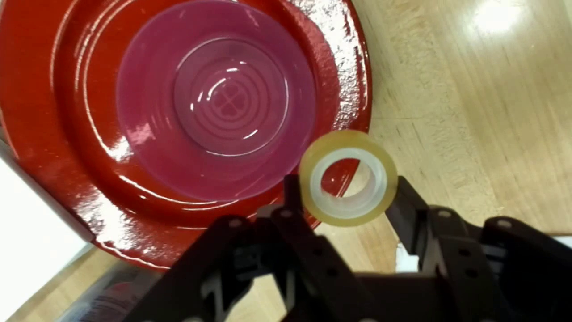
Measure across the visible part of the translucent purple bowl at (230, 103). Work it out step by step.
True size ≈ 14.8 cm
Edge pixels: (116, 101), (315, 101)
Apparent size = 315 − 116 = 199 px
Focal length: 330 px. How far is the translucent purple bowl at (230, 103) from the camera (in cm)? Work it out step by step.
Distance = focal length × true size / apparent size = 330 × 14.8 / 199 = 24.5 cm
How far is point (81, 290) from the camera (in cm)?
29.9
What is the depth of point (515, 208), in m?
0.250
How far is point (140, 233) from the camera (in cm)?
25.3
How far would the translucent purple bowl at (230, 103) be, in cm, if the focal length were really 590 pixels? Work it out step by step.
Distance = focal length × true size / apparent size = 590 × 14.8 / 199 = 43.9 cm
